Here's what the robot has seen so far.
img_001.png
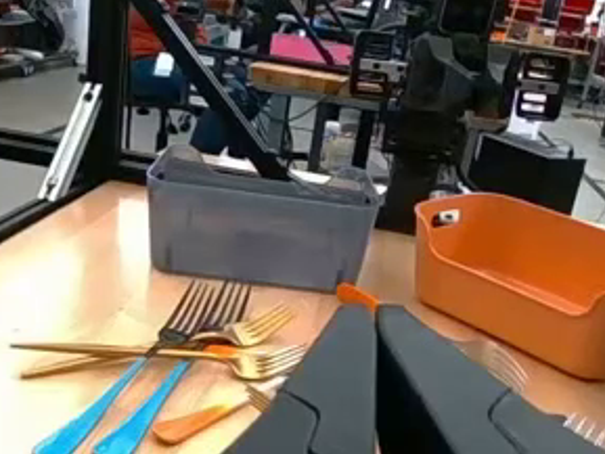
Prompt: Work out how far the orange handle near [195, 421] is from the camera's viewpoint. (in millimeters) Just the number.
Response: 386

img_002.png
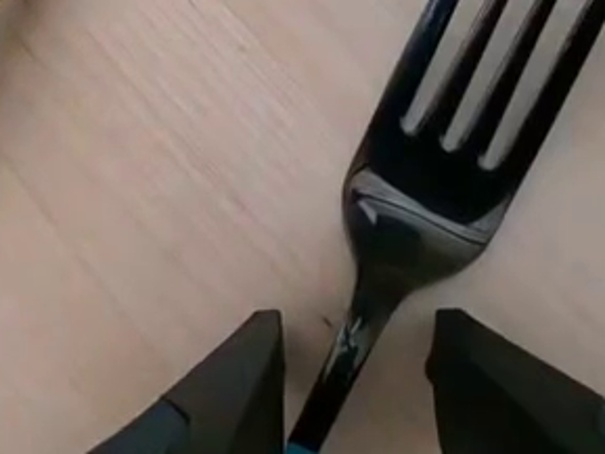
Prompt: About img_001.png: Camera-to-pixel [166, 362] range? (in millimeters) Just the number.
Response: 442

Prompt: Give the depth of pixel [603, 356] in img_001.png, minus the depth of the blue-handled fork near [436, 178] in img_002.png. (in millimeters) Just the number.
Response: 388

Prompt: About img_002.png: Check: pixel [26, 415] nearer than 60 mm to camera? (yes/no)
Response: No.

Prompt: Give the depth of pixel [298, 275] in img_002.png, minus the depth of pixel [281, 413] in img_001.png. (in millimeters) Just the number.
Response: 35

